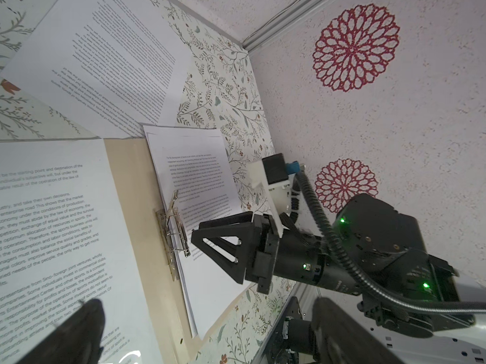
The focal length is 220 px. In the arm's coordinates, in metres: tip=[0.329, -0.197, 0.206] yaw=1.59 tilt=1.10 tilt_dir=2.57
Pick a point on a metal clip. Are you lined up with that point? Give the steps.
Metal clip: at (169, 227)
Spot straight below the gripper: (58, 291)
Error right in the image ≈ 0.127 m
Error up in the image ≈ 0.077 m
Image right, in the arm's axes = (cos(yaw), sin(yaw)) = (cos(1.59), sin(1.59)) = (-0.019, 1.000)
Image up, in the arm's axes = (-sin(yaw), cos(yaw)) = (-1.000, -0.019)
Move = error right · image right + error up · image up = 0.127 · (-0.019, 1.000) + 0.077 · (-1.000, -0.019) = (-0.079, 0.126) m
Goal = tip + move = (0.329, -0.197) + (-0.079, 0.126) = (0.250, -0.071) m
Length of the move = √((-0.079)² + 0.126²) = 0.149 m
Lined up (within 0.02 m)? 0.149 ≥ 0.02, so no
